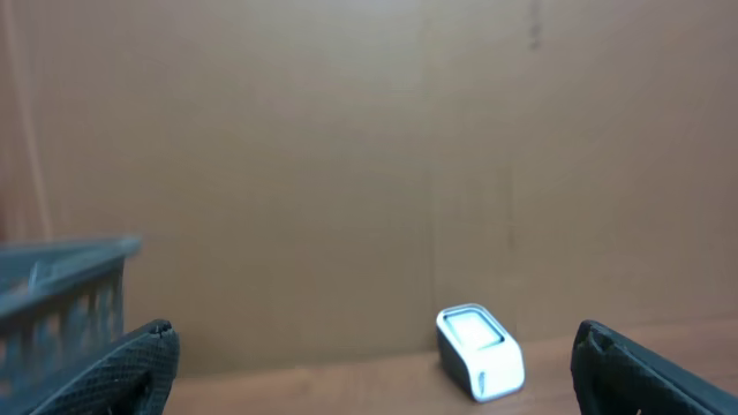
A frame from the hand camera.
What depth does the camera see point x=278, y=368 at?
around 0.653 m
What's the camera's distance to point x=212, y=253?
around 0.642 m
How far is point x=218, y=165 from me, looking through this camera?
around 0.626 m
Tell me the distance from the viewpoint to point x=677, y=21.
around 0.634 m
